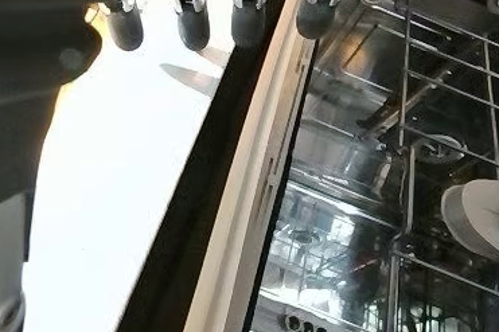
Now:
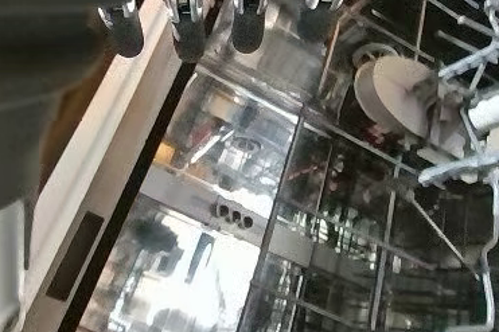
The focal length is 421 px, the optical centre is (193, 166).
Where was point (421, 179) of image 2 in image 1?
out of view
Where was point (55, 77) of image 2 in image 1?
on the gripper
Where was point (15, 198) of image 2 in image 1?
on the gripper
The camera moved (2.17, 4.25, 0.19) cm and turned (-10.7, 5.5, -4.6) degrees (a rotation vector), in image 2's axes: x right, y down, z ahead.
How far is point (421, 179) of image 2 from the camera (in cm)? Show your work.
Match in image 1: out of view, so can't triangulate
Estimated depth: about 21.1 cm
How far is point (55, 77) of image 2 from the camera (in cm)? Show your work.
Match in image 1: it moves with the camera, so can't triangulate
Estimated depth: about 5.6 cm
